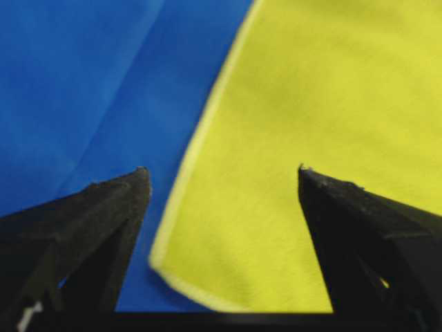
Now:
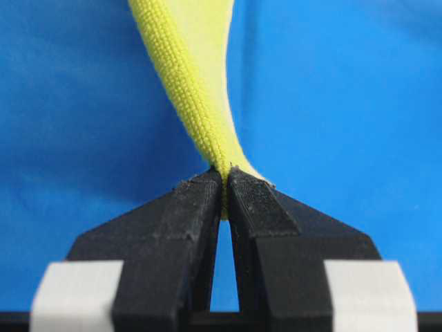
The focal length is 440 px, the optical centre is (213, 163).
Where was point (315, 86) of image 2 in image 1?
out of view
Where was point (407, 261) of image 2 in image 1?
out of view
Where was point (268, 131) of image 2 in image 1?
out of view
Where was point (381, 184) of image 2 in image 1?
out of view
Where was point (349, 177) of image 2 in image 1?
out of view
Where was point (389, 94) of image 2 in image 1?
out of view
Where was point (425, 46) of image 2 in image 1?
out of view
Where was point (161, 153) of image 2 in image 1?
out of view
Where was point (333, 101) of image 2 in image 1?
out of view
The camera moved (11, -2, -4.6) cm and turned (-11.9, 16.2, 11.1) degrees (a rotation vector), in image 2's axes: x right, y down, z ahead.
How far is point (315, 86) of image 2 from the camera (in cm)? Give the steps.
In image 1: out of view, so can't triangulate
Estimated depth ~ 35.1 cm
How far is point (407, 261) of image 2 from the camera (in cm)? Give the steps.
In image 1: out of view, so can't triangulate
Estimated depth ~ 34.6 cm
